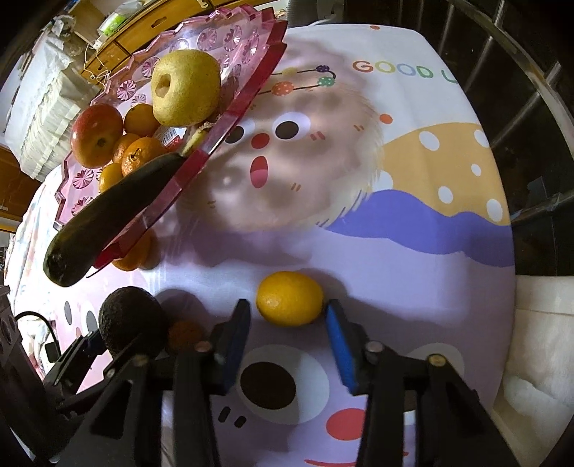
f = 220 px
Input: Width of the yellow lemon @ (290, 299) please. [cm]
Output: 3.5
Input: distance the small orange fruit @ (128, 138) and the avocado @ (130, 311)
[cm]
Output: 16.1
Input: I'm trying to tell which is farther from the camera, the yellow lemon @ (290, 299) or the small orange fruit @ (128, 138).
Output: small orange fruit
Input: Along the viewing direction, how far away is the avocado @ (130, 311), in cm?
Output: 11.2
